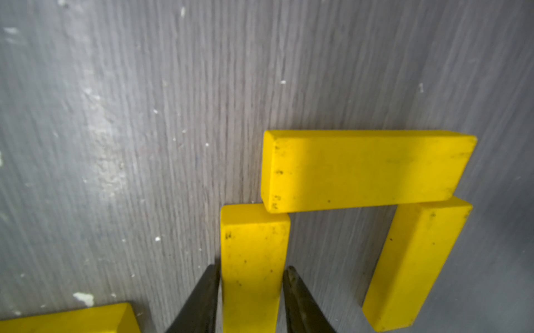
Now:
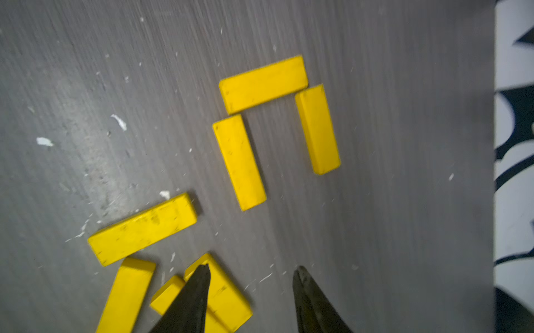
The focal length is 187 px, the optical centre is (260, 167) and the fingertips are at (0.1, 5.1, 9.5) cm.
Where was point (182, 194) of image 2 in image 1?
[121, 303]
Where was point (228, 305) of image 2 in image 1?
out of view
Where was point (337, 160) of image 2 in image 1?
[410, 320]
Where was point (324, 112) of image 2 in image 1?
[441, 255]
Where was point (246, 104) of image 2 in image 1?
[311, 206]
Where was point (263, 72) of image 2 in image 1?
[378, 143]
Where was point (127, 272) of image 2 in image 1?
out of view
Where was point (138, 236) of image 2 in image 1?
out of view
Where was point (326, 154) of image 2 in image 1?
[401, 311]
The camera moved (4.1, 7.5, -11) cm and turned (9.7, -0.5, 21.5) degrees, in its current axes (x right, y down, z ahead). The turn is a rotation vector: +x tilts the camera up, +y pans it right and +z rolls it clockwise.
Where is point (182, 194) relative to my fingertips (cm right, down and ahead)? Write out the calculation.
In image 1: (121, 303)
Lens distortion: small
Without the rotation = (121, 303) rotated by (-9.7, 0.5, -21.5) degrees = (175, 410)
Parallax in y = 410 - 194 = 216 px
Pixels from centre = 410 - 167 = 243 px
Depth = (focal length * move down - pixels from centre * move ahead) / parallax = (187 * 7.5 - 243 * (-11)) / 216 = (1402.5 - (-2673)) / 216 = 4075.5 / 216 = 18.9 cm
Right of the camera ≈ -7.8 cm
Down from the camera ≈ 2.5 cm
From the fingertips = (right, down, depth) - fingertips = (-7.8, 2.5, 18.9) - (0.1, 5.1, 9.5) = (-7.9, -2.6, 9.4) cm
Between the fingers? no
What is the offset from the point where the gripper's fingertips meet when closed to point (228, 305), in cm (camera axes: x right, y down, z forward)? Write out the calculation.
In image 1: out of view, so can't triangulate
Depth by eye ≈ 20.6 cm
Right of the camera ≈ -3.5 cm
Down from the camera ≈ 14.3 cm
From the fingertips = (right, down, depth) - fingertips = (-3.5, 14.3, 20.6) - (0.1, 5.1, 9.5) = (-3.6, 9.2, 11.1) cm
Between the fingers? no
